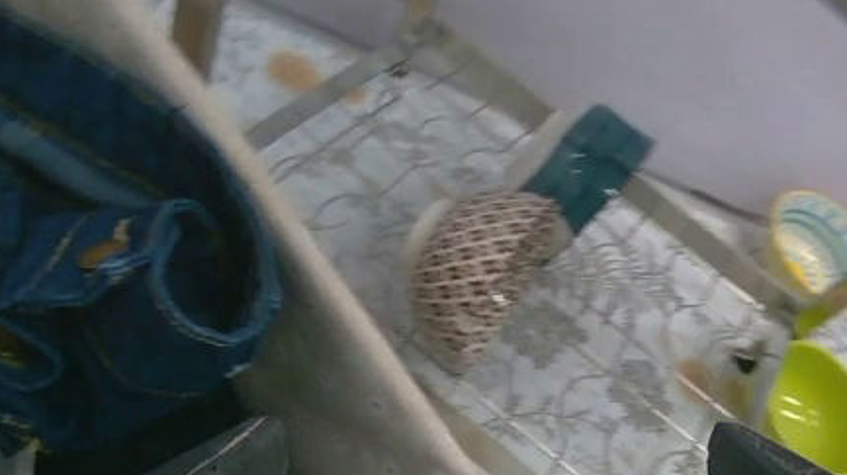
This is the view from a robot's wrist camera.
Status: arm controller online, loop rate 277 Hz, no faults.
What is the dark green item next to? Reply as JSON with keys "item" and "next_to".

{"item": "dark green item", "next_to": "brown and cream patterned item"}

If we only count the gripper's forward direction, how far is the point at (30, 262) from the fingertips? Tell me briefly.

About 10.1 centimetres.

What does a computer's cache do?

It keeps frequently used data close at hand so it can be reached faster.

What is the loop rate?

277 Hz

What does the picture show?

A tilted, slightly blurry view of folded blue denim beside a pale edge, with a brown and cream patterned item and a dark green item on a light patterned surface, and a bright yellow-green object at the right.

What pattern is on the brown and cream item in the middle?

A woven-looking diamond lattice

